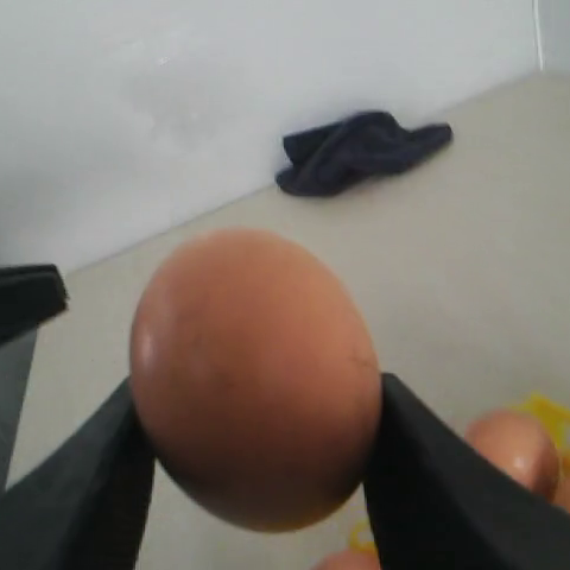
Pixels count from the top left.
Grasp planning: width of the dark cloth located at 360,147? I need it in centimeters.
Around 8.1 centimeters, I'd say.
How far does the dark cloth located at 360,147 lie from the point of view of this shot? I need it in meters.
Estimated at 0.679 meters.
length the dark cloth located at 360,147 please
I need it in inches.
Around 8.4 inches, longest side.
